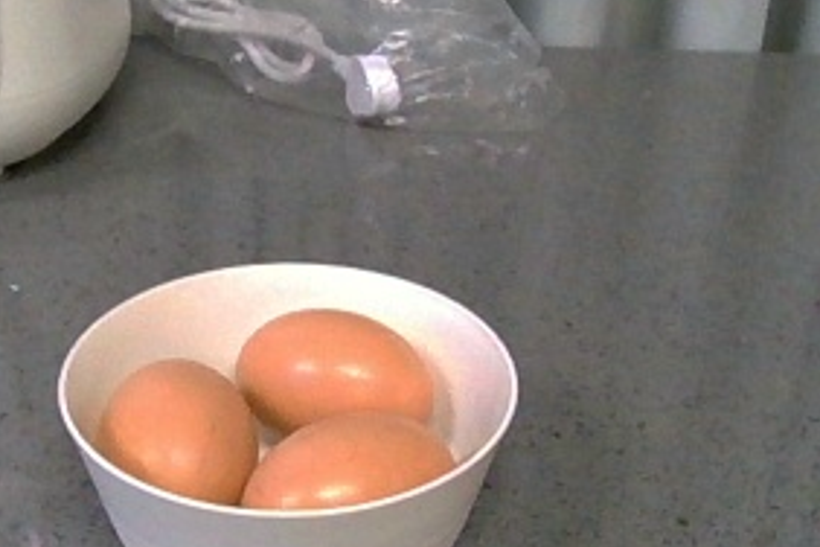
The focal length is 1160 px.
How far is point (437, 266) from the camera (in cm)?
46.1
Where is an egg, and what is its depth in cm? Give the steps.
Location: (178, 432)
Opposite edges: (111, 394), (254, 459)
Apparent size = sqrt((254 - 111)^2 + (459 - 394)^2) = 157 px
Actual size: about 4.2 cm
Depth = focal length * actual size / apparent size = 1160 * 4.2 / 157 = 31.0 cm
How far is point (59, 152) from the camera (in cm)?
56.2
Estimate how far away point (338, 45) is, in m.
0.61
